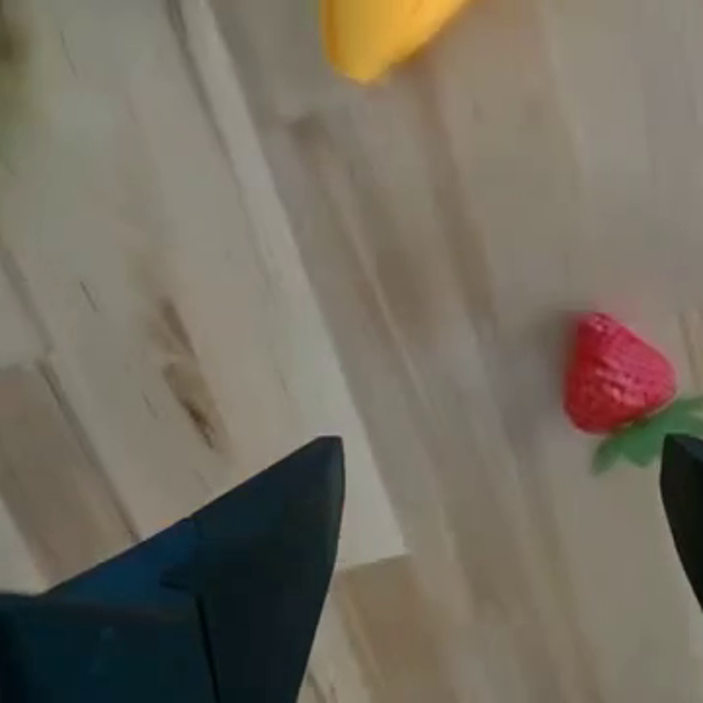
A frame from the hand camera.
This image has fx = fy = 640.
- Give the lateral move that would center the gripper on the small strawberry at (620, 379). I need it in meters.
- Just about 0.039 m to the right.
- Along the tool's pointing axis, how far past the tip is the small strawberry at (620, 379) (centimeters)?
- I'd say 7.6 cm.
